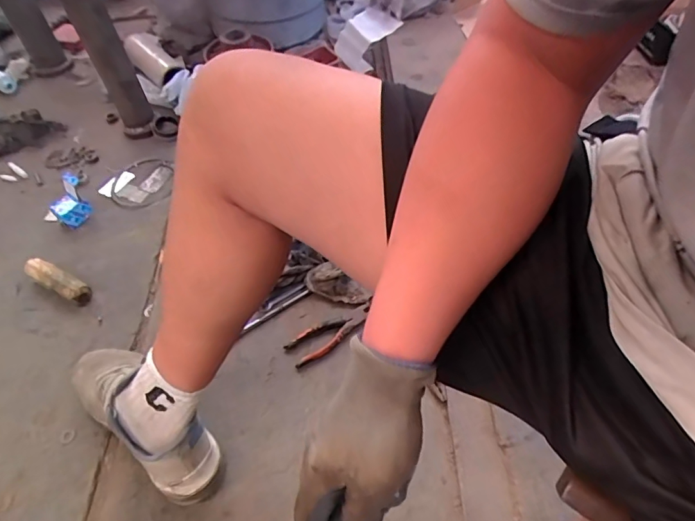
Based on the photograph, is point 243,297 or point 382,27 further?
point 382,27

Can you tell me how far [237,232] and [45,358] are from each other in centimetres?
62.7

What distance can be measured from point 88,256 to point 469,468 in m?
0.862

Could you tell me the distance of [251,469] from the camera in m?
0.706

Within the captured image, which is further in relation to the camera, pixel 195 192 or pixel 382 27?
pixel 382 27

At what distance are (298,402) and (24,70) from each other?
1.613 metres

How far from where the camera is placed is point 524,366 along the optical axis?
346 millimetres

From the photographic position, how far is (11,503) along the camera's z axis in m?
0.685

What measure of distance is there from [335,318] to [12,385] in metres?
0.578

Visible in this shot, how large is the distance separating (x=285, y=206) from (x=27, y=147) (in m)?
1.245

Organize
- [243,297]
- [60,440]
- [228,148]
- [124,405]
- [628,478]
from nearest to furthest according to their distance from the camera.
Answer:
1. [628,478]
2. [228,148]
3. [243,297]
4. [124,405]
5. [60,440]

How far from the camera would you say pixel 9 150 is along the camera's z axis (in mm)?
1293

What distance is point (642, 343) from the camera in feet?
0.865

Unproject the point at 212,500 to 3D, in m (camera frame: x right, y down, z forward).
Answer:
(-0.197, 0.352, 0.672)

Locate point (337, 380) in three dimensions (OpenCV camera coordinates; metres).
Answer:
(-0.018, 0.207, 0.791)

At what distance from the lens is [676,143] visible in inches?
9.33

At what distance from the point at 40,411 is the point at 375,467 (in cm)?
72.5

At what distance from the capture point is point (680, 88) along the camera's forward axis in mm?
268

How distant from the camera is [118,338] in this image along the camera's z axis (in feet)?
2.888

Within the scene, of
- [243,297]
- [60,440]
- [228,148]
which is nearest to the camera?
[228,148]

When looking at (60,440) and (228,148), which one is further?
(60,440)

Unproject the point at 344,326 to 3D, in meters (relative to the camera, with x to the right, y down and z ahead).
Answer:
(-0.005, 0.120, 0.840)

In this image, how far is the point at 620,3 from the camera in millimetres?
238
